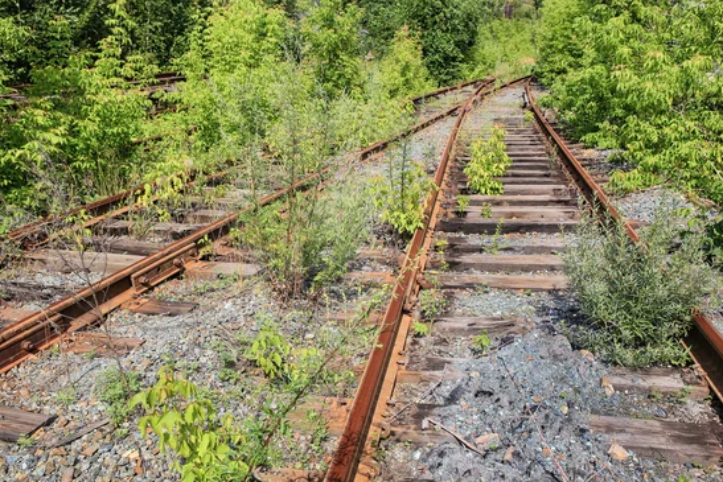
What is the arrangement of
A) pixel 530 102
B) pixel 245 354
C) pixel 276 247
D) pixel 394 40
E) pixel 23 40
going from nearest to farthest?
pixel 245 354
pixel 276 247
pixel 23 40
pixel 530 102
pixel 394 40

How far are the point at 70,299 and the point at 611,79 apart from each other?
8594 millimetres

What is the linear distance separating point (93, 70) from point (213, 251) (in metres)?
4.55

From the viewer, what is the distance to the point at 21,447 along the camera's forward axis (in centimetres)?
284

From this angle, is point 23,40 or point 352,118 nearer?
point 23,40

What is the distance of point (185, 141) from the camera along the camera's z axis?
928 centimetres

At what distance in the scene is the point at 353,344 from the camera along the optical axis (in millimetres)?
3686

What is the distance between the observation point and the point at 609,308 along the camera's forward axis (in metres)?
3.84

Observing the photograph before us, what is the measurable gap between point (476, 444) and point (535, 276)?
235cm

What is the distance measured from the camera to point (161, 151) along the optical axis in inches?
354

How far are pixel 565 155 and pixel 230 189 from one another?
559 centimetres

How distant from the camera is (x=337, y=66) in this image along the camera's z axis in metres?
16.2

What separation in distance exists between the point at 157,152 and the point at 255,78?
1.92 metres

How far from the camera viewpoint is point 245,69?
32.0 feet

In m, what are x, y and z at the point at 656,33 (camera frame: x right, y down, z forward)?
(4.80, -3.38, 9.30)

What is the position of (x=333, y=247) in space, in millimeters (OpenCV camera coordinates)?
(-247, 59, 5054)

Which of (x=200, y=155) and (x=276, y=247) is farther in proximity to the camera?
(x=200, y=155)

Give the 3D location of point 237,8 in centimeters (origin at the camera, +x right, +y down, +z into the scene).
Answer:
(-233, -437, 1073)

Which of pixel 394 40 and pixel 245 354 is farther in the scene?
pixel 394 40

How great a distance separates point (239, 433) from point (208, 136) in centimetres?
790

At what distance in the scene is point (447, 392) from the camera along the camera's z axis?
331 cm

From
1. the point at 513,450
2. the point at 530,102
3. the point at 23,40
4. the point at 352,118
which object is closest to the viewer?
the point at 513,450

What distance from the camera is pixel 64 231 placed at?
534cm
